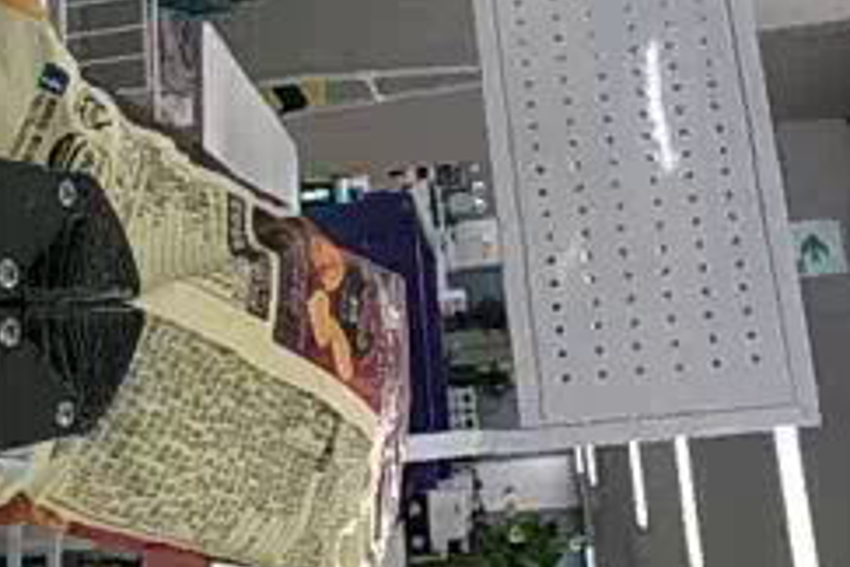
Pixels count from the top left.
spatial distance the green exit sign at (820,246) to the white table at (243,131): 2475 millimeters
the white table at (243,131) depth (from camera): 1528 millimeters
